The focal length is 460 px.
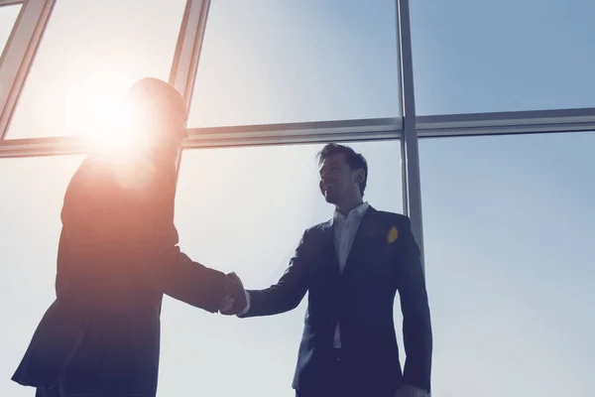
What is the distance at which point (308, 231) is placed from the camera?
1.70 m

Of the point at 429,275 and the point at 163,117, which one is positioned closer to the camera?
the point at 163,117

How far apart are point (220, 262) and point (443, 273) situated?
0.88 metres

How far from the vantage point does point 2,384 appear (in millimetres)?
1854

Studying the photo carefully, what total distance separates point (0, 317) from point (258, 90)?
5.16 feet

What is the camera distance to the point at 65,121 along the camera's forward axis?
2.33 metres

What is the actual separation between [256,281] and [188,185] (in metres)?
0.60

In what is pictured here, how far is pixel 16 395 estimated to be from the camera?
6.02 ft

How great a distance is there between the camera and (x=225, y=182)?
2078mm

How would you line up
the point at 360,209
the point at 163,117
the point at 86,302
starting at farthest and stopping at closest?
the point at 360,209 → the point at 163,117 → the point at 86,302

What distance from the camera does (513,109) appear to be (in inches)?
77.4

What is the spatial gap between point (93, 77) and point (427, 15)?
1.76 metres

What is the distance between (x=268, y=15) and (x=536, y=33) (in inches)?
52.2

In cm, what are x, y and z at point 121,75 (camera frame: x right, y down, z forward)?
(-93, -65, 242)

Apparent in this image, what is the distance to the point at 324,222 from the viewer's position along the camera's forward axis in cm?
170

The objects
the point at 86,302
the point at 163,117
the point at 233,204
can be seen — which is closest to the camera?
the point at 86,302

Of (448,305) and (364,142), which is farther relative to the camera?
(364,142)

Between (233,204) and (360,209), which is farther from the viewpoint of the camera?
(233,204)

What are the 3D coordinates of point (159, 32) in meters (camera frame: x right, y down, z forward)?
(-0.76, -0.92, 2.52)

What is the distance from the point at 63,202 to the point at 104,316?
0.37m

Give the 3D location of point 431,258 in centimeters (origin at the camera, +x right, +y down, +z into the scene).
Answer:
(50, 22, 170)

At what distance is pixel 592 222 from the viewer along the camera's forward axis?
1790mm

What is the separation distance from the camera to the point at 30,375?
3.31ft
